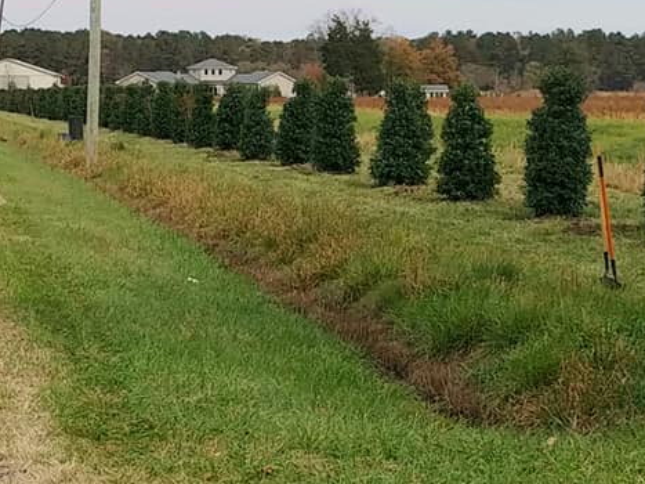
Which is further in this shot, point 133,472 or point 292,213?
point 292,213

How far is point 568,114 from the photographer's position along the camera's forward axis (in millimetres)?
15855

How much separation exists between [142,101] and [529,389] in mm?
40352

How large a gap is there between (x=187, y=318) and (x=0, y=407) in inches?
113

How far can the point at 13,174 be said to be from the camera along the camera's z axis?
21874 millimetres

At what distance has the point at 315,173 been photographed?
2535 centimetres

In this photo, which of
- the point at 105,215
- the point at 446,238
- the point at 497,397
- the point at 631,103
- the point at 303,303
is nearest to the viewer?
the point at 497,397

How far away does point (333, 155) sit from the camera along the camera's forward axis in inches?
991

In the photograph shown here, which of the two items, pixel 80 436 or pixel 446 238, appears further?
pixel 446 238

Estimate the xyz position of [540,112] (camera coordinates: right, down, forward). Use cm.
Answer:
(312, -185, 1605)

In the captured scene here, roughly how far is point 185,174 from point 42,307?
11332 millimetres

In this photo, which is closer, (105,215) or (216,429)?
(216,429)

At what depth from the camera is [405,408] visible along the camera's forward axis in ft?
22.2

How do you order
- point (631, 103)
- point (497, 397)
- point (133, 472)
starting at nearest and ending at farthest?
point (133, 472) → point (497, 397) → point (631, 103)

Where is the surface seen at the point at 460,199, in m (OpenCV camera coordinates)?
(2.27, -0.69, 18.49)

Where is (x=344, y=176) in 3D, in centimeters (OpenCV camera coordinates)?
(48, -145, 2471)

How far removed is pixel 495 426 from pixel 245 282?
17.6 feet

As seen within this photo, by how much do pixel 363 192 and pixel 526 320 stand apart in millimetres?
13308

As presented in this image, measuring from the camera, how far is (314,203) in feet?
48.9

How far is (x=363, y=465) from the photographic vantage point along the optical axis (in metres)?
5.10

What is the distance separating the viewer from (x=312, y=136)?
2595cm

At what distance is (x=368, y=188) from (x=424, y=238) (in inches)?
393

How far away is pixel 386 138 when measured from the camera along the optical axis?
21.5 m
